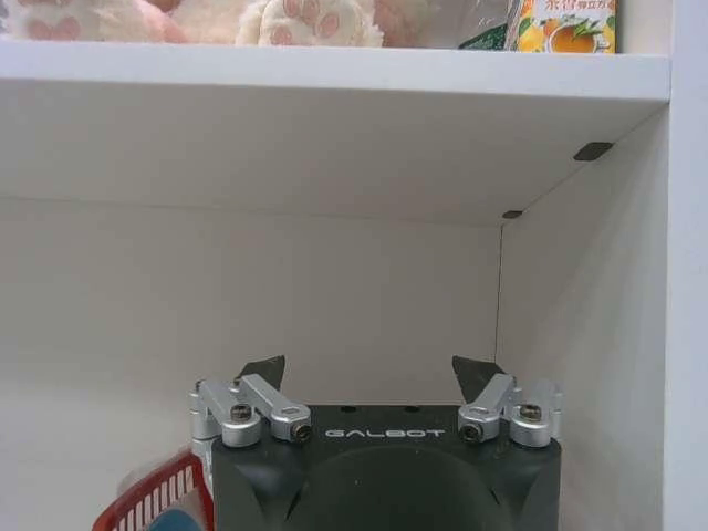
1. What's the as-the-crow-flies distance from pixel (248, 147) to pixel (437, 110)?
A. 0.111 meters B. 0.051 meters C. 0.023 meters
A
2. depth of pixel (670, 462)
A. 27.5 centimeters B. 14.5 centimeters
B
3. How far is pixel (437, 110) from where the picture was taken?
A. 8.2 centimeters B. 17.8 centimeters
B
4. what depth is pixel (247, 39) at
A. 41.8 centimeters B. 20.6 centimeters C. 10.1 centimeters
B
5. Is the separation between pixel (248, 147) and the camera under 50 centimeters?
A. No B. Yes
B
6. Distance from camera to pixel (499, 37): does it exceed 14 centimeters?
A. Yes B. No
A
